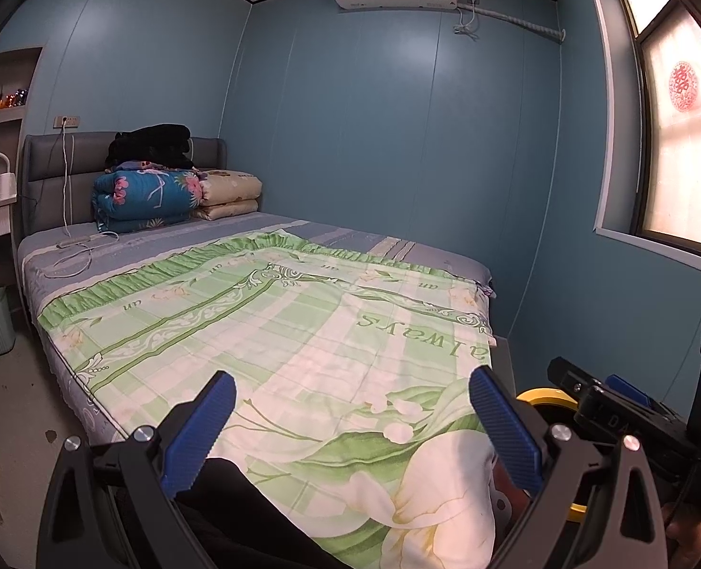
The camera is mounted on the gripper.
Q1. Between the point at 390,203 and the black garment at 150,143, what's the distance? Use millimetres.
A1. The vector from the point at 390,203 to the black garment at 150,143 has a length of 1593 millimeters.

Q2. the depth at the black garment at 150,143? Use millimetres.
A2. In camera coordinates, the black garment at 150,143 has a depth of 1253 millimeters.

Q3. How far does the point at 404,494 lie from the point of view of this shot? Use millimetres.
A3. Relative to the camera, the point at 404,494 sits at a depth of 291 millimeters.

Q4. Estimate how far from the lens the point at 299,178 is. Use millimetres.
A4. The distance from the camera to the point at 299,178 is 2130 millimeters.

